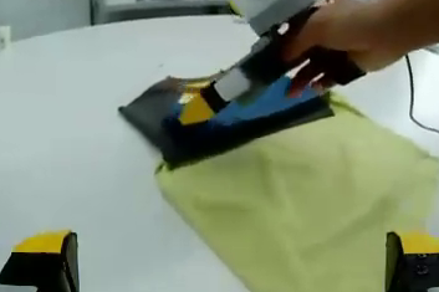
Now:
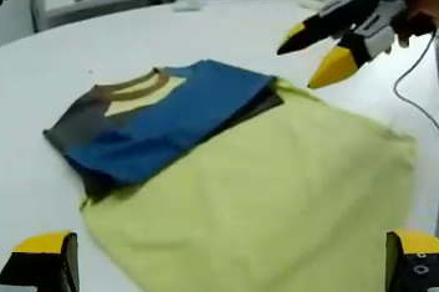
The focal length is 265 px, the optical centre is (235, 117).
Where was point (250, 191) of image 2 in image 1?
[299, 181]
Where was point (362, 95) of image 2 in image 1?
[401, 118]
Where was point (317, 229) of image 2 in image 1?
[351, 218]
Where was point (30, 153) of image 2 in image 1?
[101, 124]
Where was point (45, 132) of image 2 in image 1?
[120, 109]
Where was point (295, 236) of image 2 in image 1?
[333, 220]
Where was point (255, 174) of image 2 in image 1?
[304, 168]
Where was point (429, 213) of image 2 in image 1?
out of view
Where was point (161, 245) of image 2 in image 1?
[221, 211]
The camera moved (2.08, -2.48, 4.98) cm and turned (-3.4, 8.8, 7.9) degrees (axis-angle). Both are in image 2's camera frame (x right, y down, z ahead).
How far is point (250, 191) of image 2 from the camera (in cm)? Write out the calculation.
Same point in image 1: (299, 181)
Lens distortion: small
Without the rotation = (299, 181) rotated by (3.4, -8.8, -7.9) degrees = (264, 157)
Disparity in y = 157 - 191 = -34 px
Pixels from centre = 157 - 117 = 40 px
Depth = (focal length * move down - pixels from centre * move ahead) / disparity = (265 * (-2.48) - 40 * 4.98) / (-34) = (-657.2 - 199.2) / (-34) = -856.4 / (-34) = 25.2 cm
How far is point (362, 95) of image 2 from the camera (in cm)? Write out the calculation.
Same point in image 1: (401, 118)
Lens distortion: too large to triangulate
Depth by eye ~ 44.8 cm
